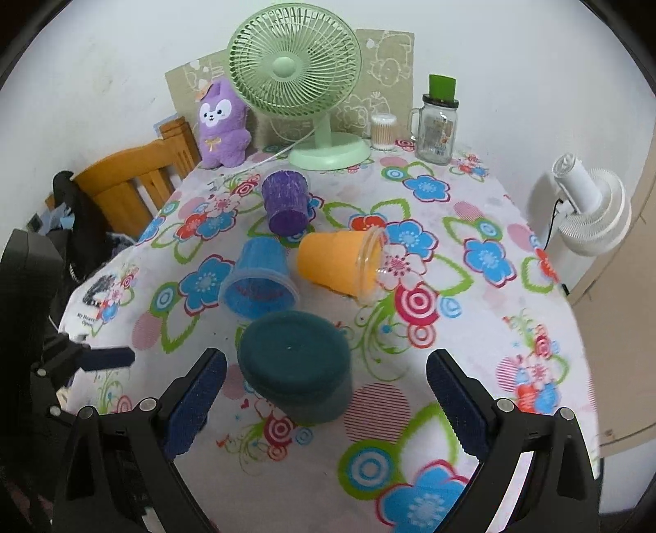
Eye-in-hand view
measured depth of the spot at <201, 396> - 8.3 centimetres
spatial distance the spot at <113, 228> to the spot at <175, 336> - 91.1 centimetres
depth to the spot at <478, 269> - 28.1 centimetres
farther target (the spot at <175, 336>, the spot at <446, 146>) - The spot at <446, 146>
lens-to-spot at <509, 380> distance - 19.3 centimetres
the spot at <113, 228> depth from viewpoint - 76.5 centimetres
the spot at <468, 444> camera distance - 6.4 centimetres
